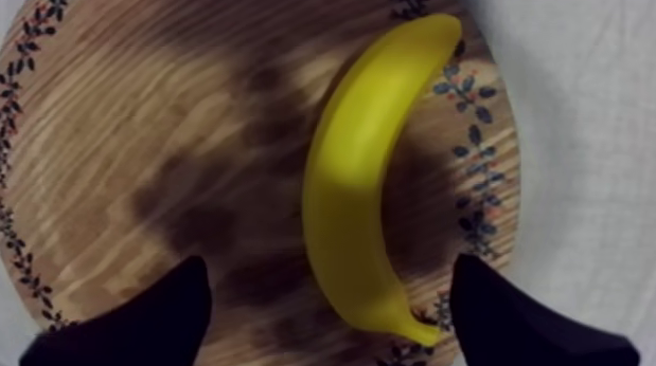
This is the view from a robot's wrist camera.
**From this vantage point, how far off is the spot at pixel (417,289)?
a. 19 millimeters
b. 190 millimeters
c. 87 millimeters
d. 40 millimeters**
b.

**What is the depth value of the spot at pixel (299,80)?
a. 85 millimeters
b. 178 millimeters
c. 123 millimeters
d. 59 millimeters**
b.

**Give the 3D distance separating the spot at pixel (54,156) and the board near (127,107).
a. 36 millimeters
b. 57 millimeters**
b.

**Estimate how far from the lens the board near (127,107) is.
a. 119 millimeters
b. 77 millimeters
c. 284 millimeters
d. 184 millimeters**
d.

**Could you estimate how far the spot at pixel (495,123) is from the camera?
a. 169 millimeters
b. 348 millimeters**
a.

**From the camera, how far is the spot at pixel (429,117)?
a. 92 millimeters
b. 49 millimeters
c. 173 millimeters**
c.

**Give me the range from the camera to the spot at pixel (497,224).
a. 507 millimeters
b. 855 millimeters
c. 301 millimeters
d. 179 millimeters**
d.

